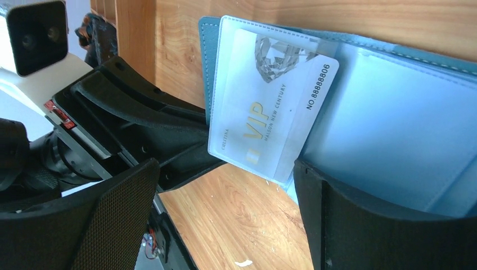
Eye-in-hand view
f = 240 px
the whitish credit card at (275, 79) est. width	6.0 centimeters.
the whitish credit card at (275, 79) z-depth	12.4 centimeters.
